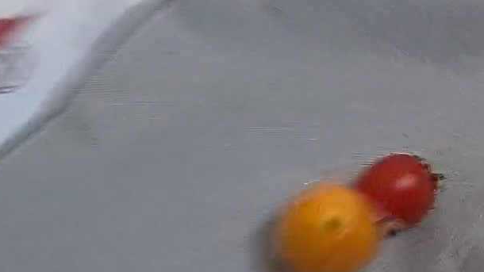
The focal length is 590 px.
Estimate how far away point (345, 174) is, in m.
0.240
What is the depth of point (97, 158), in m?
0.265
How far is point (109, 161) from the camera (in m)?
0.263
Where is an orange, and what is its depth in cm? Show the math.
Pixel: (326, 236)
Opposite edges: (282, 264), (370, 203)
Size in pixels = sqrt((370 - 282)**2 + (264 - 203)**2) = 107 px
True size ~ 3.9 cm
Distance from the camera = focal length * true size / size in pixels = 590 * 3.9 / 107 = 21.5 cm
